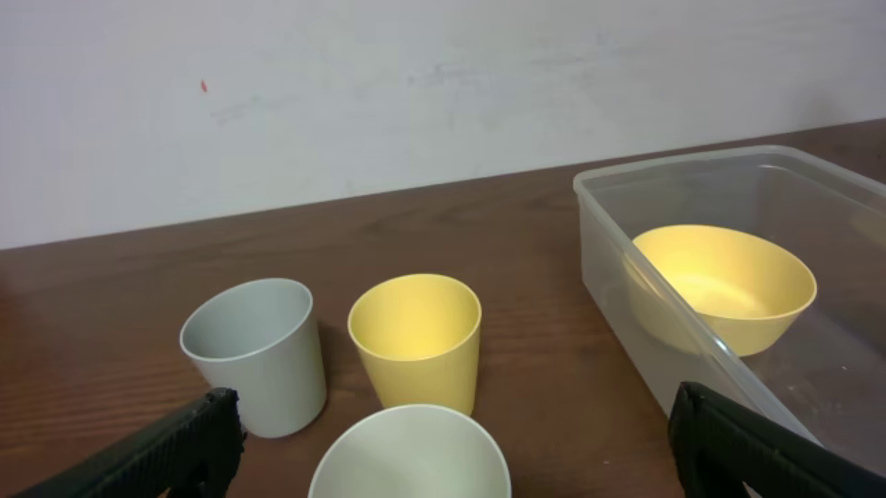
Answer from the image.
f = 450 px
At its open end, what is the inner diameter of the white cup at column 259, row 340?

Roughly 7 centimetres.

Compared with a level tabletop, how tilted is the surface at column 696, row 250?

Roughly 76 deg.

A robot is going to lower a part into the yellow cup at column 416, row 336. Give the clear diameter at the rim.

Roughly 7 centimetres.

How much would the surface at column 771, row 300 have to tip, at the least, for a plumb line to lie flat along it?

Roughly 14 deg.

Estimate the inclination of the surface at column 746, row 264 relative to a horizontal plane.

Roughly 79 deg.

